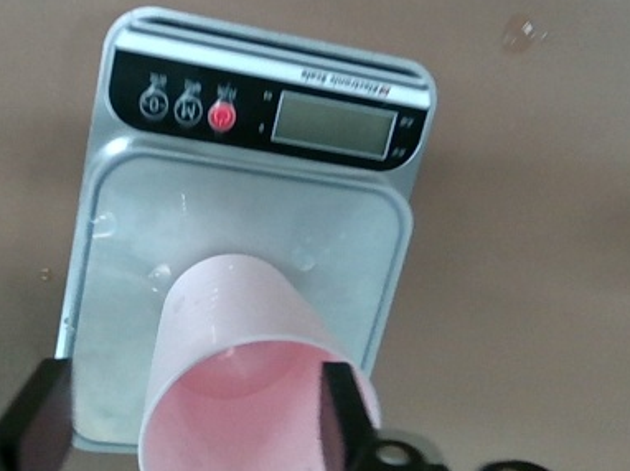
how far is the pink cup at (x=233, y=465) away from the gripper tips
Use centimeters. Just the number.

9.2

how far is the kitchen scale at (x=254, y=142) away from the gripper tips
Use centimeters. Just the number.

12.4

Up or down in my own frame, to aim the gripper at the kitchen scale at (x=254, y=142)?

up

